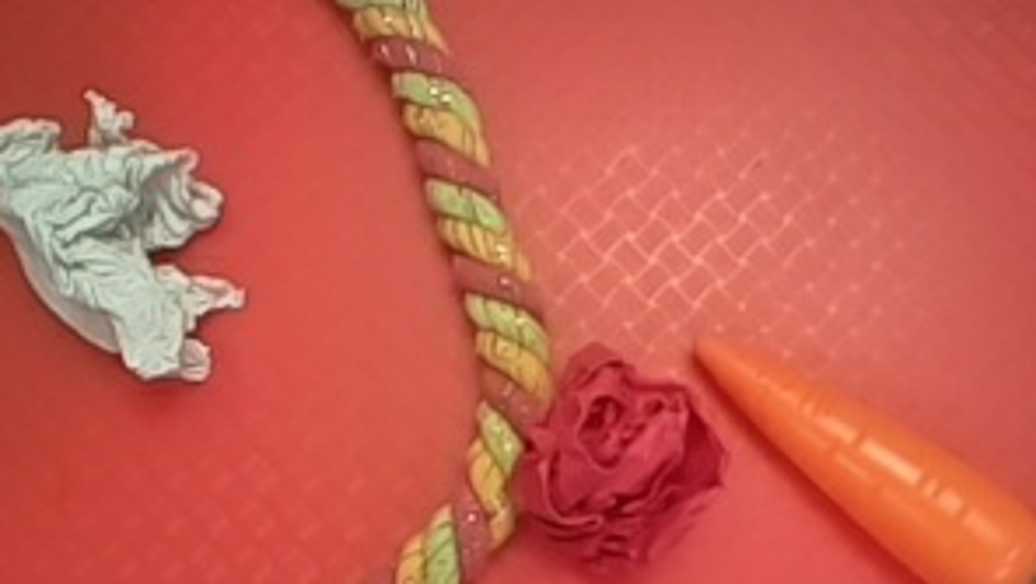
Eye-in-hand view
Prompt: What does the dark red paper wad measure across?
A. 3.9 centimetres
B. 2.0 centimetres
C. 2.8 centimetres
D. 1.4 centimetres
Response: A.

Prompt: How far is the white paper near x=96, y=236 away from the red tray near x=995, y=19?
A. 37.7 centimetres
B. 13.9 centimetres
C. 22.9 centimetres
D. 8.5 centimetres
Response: C.

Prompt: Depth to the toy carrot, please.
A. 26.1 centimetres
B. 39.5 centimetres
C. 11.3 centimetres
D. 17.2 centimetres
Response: A.

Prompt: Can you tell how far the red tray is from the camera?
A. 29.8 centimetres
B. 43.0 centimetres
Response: A.

